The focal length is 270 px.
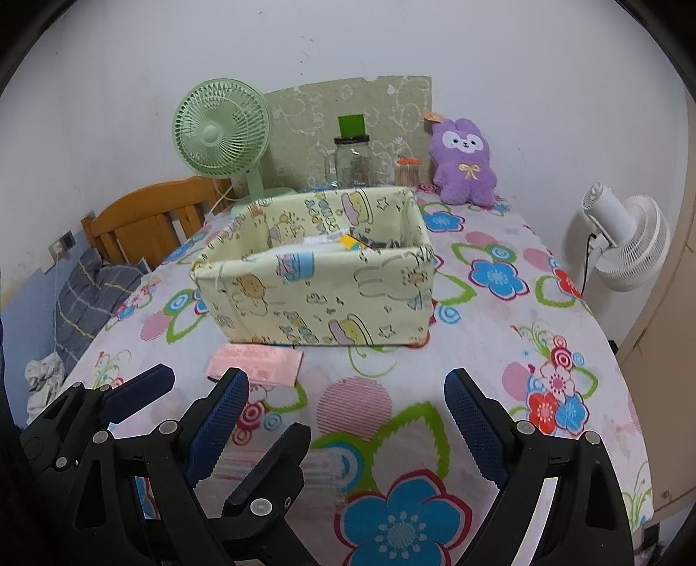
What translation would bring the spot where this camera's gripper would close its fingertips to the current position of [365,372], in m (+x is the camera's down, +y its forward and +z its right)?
(0.025, 0.090, 0.015)

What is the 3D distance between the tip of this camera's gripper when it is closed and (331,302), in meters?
0.082

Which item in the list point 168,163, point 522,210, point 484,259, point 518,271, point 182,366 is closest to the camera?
point 182,366

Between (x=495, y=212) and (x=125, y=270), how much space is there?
1200 mm

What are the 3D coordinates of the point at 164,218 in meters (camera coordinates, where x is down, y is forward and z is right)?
(-0.278, 0.749, -0.631)

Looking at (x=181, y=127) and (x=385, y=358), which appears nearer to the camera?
(x=385, y=358)

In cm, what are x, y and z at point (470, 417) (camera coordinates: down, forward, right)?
(4.3, 8.4, 4.6)

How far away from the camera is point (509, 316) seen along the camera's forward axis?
243 millimetres

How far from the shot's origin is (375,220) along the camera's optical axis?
305mm

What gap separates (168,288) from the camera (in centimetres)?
36.7

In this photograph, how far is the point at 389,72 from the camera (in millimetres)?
442

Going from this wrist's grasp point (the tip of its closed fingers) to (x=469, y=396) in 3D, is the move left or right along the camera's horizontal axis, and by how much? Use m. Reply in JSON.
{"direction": "right", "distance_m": 0.045}

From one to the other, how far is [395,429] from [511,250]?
0.313 meters

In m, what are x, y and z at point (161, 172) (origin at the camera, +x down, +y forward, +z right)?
(-0.416, 0.658, -0.610)

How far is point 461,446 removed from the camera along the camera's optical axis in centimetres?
15.6

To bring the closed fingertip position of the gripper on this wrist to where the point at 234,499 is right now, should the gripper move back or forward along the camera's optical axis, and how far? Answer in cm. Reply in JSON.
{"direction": "back", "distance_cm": 6.7}

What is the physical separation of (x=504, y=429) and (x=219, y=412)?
0.315 feet

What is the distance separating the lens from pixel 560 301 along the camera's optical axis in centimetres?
24.5

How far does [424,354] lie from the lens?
8.86 inches

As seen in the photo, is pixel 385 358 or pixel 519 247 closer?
pixel 385 358

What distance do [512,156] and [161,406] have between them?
81.5cm

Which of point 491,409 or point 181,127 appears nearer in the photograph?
point 491,409

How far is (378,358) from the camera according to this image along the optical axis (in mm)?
228

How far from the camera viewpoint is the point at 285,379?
214mm

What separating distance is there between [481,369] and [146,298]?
47.4 cm

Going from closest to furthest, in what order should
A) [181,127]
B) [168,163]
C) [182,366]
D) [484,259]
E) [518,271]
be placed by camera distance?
[182,366]
[518,271]
[484,259]
[181,127]
[168,163]

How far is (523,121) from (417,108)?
10.80 inches
